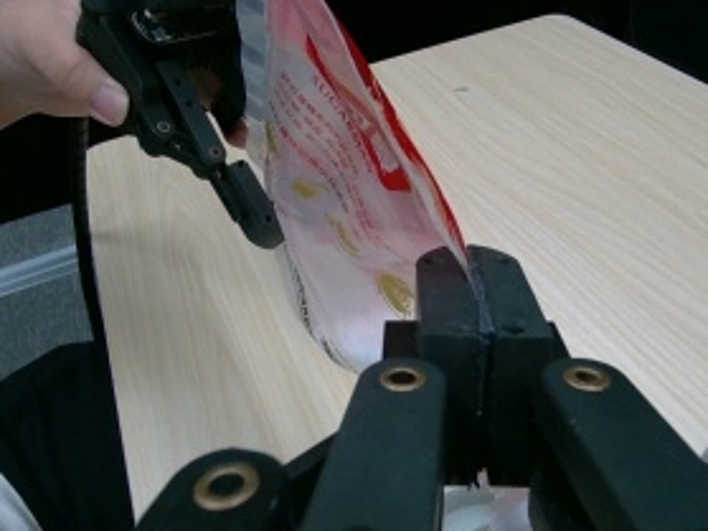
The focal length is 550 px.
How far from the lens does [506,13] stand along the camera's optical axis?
140.9cm

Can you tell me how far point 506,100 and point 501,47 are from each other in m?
0.124

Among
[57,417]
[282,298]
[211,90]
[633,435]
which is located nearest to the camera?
[633,435]

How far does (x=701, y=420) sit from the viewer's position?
29.0cm

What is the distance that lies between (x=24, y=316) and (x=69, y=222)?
0.935ft

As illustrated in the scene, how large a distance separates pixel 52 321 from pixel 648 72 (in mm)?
1223

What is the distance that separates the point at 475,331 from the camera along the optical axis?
0.264ft

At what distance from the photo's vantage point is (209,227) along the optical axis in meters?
0.463

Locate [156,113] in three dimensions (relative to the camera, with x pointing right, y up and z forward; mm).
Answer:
(-82, 64, 239)

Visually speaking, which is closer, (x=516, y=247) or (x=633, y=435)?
(x=633, y=435)

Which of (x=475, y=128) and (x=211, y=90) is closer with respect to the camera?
(x=211, y=90)

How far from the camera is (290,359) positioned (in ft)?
1.182

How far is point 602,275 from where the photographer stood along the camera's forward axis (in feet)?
1.217

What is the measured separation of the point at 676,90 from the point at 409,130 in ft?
0.911

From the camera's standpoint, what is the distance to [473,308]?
3.40 inches

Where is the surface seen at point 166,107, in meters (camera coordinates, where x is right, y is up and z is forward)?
(-0.079, 0.067, 0.242)

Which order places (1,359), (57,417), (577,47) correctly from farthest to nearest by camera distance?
(1,359)
(577,47)
(57,417)

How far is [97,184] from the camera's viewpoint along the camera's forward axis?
52.6 cm

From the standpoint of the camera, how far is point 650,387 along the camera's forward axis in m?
0.308

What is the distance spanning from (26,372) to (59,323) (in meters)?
0.837

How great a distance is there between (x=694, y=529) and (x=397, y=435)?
0.030m

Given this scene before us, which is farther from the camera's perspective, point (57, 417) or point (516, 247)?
point (57, 417)

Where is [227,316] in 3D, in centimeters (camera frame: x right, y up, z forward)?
(-8.6, -3.5, 39.3)
